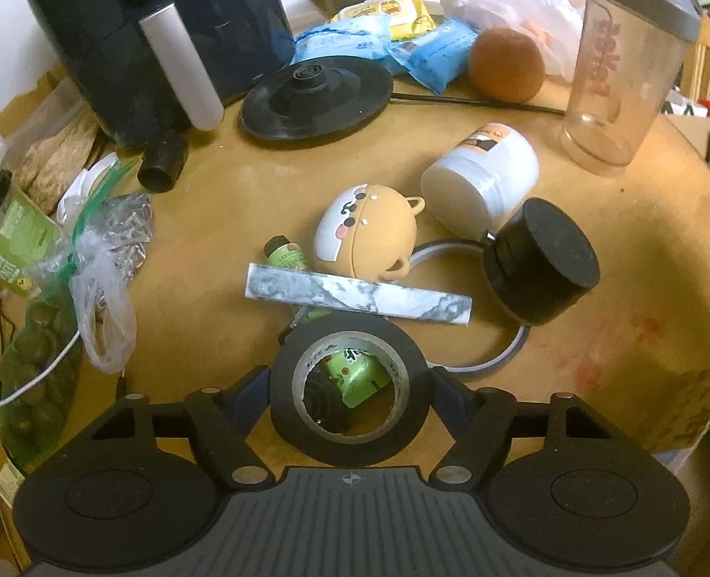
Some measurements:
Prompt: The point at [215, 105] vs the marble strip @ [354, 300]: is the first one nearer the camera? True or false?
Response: false

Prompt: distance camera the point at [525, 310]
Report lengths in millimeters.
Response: 127 mm

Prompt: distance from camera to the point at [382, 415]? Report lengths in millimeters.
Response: 142 mm

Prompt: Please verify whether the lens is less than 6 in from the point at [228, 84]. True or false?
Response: false

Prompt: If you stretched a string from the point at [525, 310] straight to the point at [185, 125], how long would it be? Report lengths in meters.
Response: 0.341 m

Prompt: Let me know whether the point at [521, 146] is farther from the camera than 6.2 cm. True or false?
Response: true

